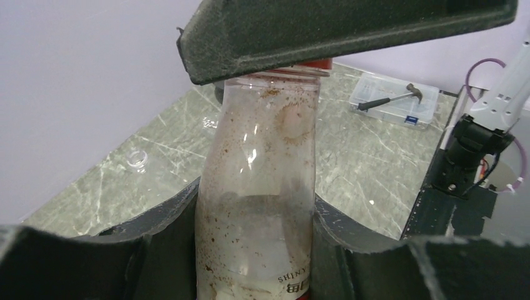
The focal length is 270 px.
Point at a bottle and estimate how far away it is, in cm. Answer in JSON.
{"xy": [254, 209], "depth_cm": 9.4}
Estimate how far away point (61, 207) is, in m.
0.623
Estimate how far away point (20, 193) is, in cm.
58.9
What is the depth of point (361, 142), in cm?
66.3
